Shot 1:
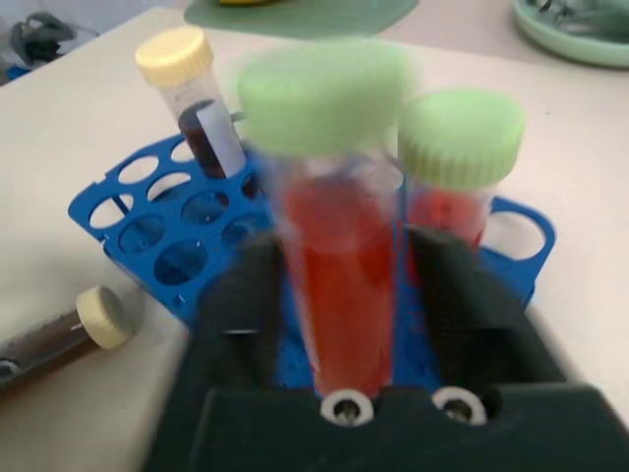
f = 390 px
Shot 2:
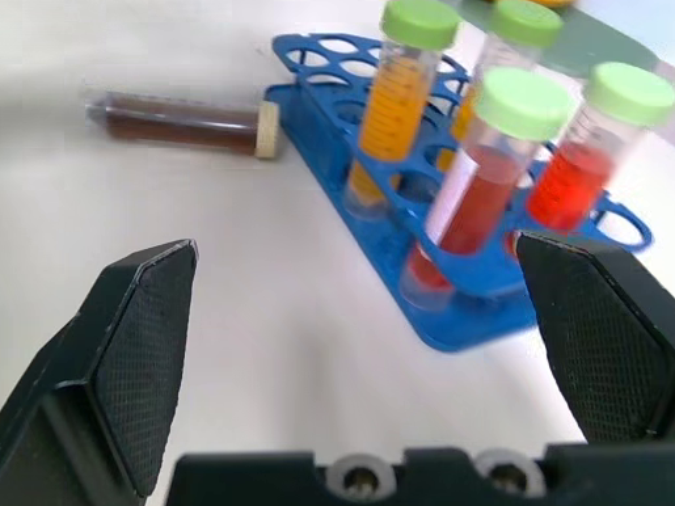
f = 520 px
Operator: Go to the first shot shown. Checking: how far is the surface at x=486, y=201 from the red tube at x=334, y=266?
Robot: approx. 52 millimetres
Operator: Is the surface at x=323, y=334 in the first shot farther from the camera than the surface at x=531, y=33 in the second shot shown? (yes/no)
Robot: no
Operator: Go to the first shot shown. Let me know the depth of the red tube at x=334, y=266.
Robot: approx. 105 millimetres
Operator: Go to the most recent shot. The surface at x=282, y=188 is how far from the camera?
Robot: approx. 305 millimetres
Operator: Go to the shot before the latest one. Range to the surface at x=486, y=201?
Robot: approx. 118 millimetres
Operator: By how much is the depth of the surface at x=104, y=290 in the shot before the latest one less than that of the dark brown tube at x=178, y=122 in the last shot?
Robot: 86 millimetres
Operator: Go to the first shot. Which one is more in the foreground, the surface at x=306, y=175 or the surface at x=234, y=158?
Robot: the surface at x=306, y=175
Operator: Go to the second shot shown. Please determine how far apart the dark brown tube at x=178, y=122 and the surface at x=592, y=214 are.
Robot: approx. 231 millimetres
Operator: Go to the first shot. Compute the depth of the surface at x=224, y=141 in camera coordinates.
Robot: approx. 208 millimetres
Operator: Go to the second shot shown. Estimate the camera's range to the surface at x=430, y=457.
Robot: approx. 52 millimetres
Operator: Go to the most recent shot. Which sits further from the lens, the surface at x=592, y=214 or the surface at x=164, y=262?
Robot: the surface at x=592, y=214
